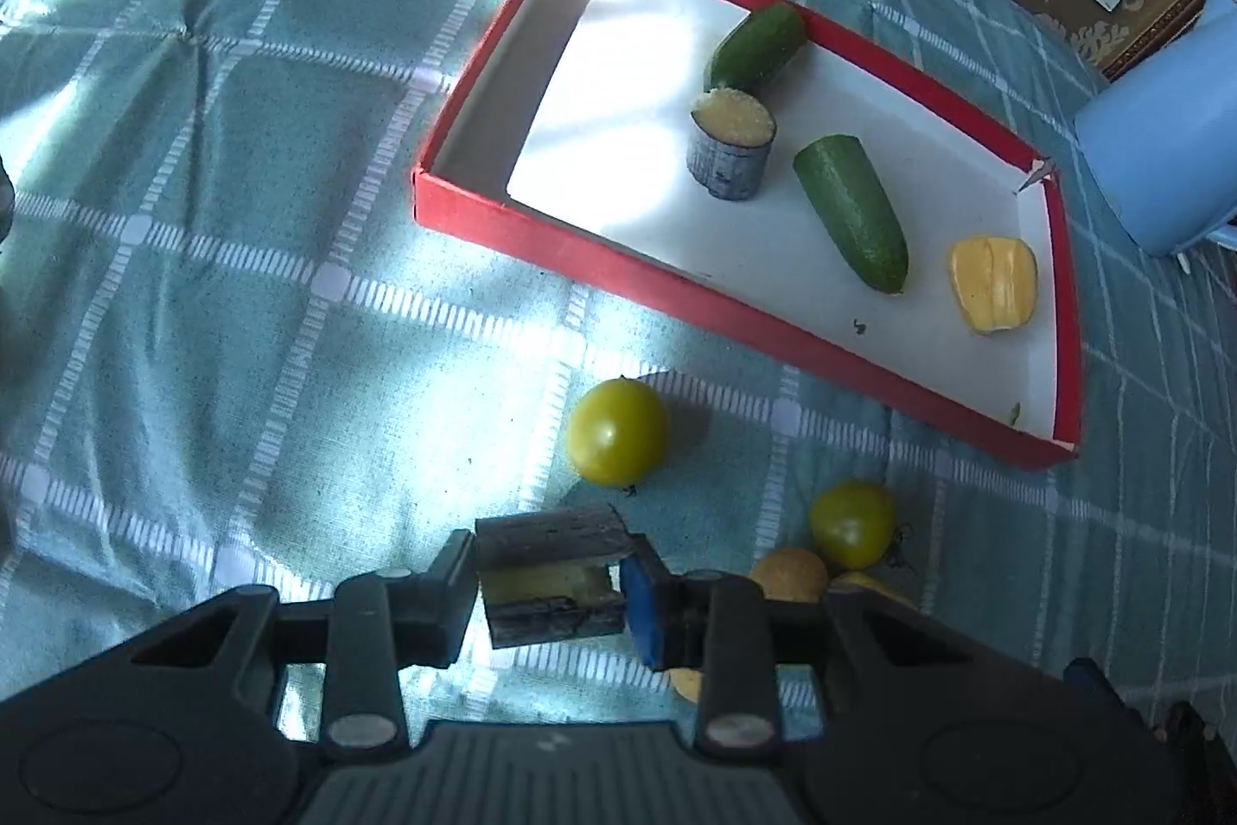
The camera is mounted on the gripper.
Seen from the camera, the yellow core located at 551,577 lies at a depth of 13.4 cm.
In the real scene, the teal checked tablecloth located at 245,205 and the yellow ribbed jackfruit pod located at 994,283 are separated by 33.2 cm, point to point.
Along the camera's viewing axis, the teal checked tablecloth located at 245,205 is 22.3 cm out.
Looking at the yellow-green round tomato located at 618,431 and the yellow ribbed jackfruit pod located at 994,283, what sits nearer the lens is the yellow-green round tomato.
To fit around the yellow-green round tomato located at 618,431, the fingers should spread 3.2 cm.
The distance of the yellow-green round tomato located at 618,431 from the yellow core located at 551,577 is about 7.2 cm.
